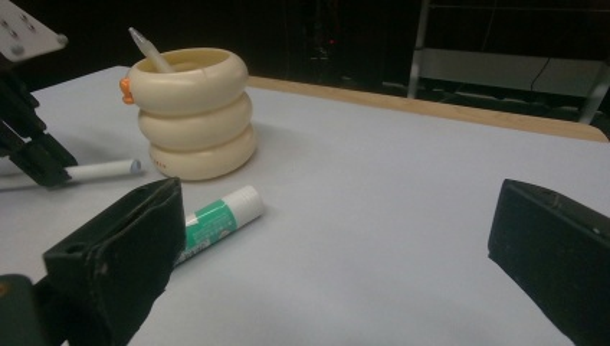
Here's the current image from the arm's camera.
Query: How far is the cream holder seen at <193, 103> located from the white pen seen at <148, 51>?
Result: ~8.4 centimetres.
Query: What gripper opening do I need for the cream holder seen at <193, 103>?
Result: ~9.5 centimetres.
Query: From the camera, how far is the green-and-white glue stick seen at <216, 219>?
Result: ~21.5 centimetres.
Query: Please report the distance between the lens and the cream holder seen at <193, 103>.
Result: ~24.3 centimetres.
